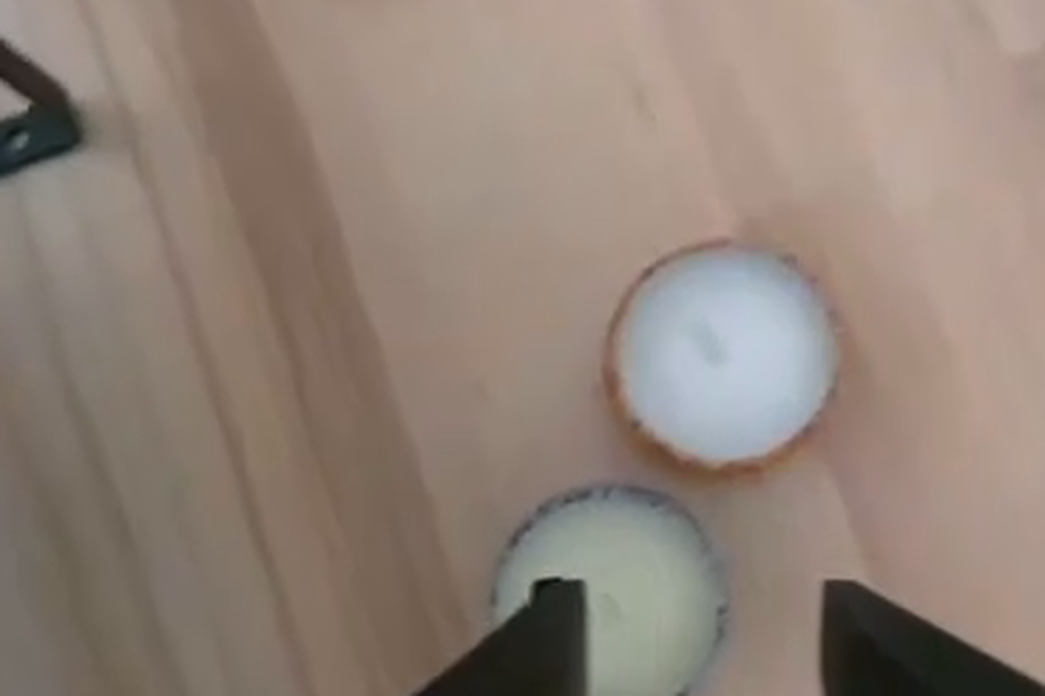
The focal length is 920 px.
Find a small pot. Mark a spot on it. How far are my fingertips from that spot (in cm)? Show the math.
Where the fingertips would meet: pixel (712, 630), depth ≈ 11.0 cm
Small pot: pixel (617, 600), depth ≈ 23.6 cm
Ahead = object depth - fingertip depth = 23.6 - 11.0 = 12.6 cm
Right of the fingertips ≈ -1.2 cm
Down from the fingertips ≈ 1.5 cm
Total distance = √(ahead² + right² + down²) = √(12.6² + (-1.2)² + 1.5²) = 12.7 cm
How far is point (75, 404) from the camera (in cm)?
27.2
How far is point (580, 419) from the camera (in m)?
0.267
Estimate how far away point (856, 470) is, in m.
0.264
